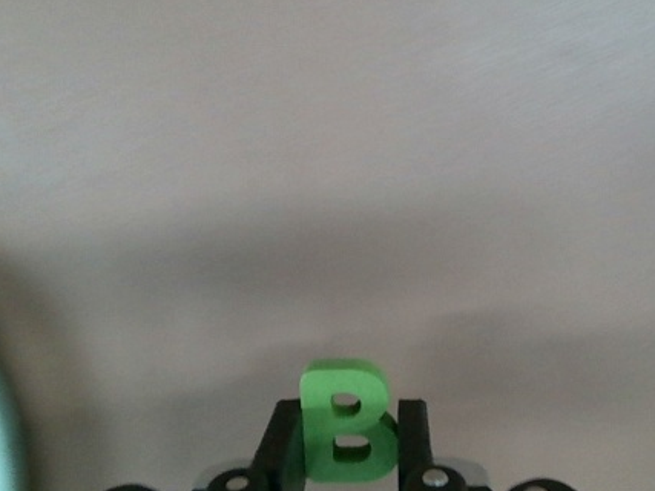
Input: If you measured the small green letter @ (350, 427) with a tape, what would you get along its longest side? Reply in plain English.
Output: Somewhere around 3.0cm.
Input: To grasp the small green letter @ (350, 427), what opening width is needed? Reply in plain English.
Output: I'd estimate 2.2cm.
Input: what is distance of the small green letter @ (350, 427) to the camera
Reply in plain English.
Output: I'd estimate 15.0cm.
